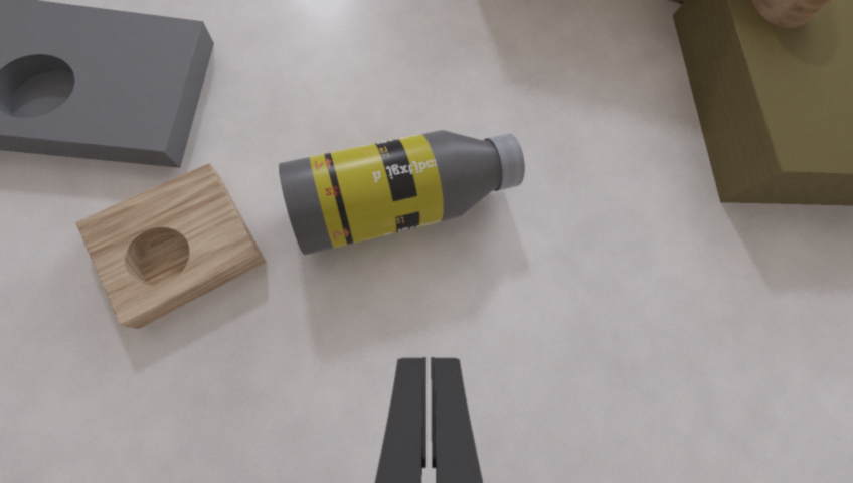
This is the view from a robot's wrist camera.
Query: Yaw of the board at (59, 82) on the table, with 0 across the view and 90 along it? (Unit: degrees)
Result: Approximately 3 degrees
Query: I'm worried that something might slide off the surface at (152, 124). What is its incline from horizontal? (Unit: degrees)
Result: Approximately 0 degrees
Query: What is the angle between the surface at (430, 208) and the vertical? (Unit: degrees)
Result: Approximately 28 degrees
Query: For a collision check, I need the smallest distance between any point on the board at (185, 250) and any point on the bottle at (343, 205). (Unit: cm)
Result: Approximately 2.2 cm
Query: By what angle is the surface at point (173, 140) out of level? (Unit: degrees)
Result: Approximately 88 degrees
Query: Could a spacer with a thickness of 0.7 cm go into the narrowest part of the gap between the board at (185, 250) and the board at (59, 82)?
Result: Yes
